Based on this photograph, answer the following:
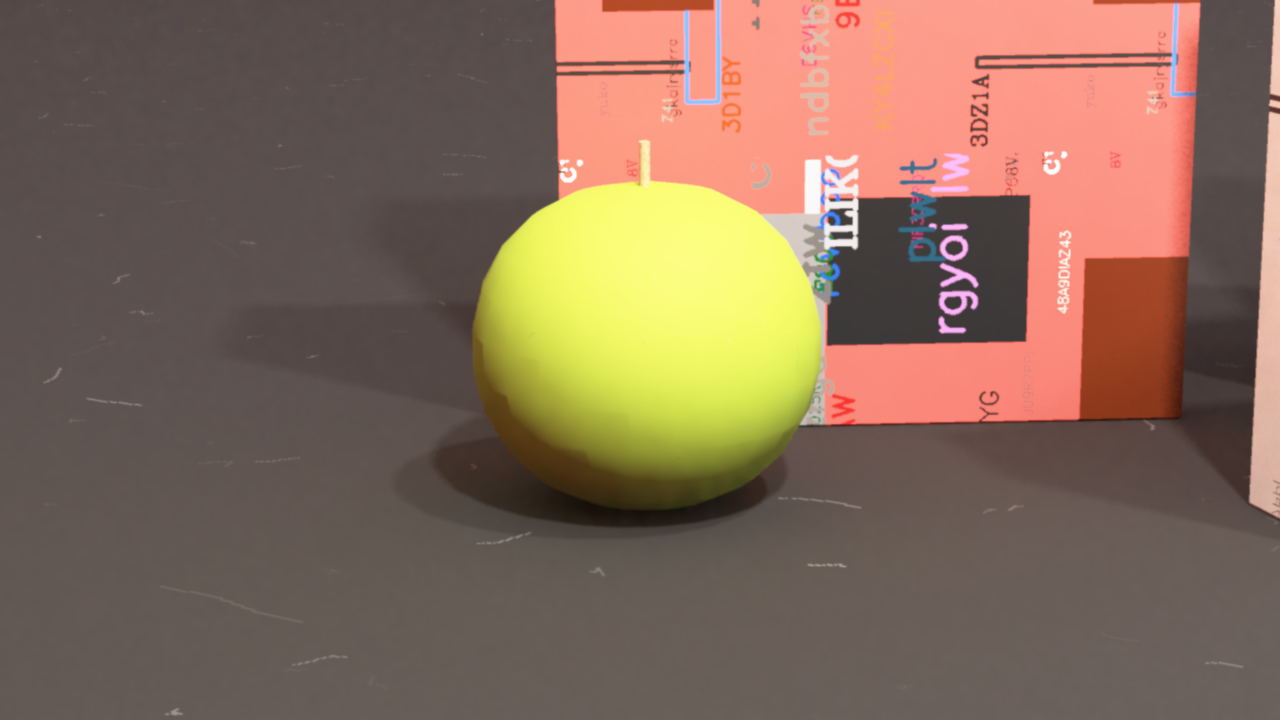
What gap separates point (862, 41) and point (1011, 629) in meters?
0.180

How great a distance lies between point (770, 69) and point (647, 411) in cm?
12.0

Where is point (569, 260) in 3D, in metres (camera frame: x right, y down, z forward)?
(-0.015, -0.022, 0.547)

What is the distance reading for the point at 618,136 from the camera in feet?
2.048

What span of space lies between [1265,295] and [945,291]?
0.097 meters

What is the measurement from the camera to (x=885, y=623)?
19.85 inches

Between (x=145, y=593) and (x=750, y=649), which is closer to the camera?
(x=750, y=649)

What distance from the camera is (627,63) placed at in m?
0.620

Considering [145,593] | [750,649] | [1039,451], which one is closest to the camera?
[750,649]

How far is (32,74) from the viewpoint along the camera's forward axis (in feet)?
4.345

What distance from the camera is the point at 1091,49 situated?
0.623 metres

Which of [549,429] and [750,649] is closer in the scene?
[750,649]

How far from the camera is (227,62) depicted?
136.3cm

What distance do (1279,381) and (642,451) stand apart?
0.144 metres

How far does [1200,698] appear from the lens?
18.26 inches

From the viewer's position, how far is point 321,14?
158.7 centimetres

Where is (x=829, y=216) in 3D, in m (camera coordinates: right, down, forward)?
(0.048, -0.036, 0.631)

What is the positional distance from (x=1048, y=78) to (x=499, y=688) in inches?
9.41

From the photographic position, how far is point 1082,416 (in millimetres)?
647

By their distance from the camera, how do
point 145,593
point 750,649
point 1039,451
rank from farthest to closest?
point 1039,451, point 145,593, point 750,649

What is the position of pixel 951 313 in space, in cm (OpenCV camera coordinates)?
(7.9, -1.2, 63.9)

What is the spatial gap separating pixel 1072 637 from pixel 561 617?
10.2cm

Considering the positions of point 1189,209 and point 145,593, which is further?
point 1189,209
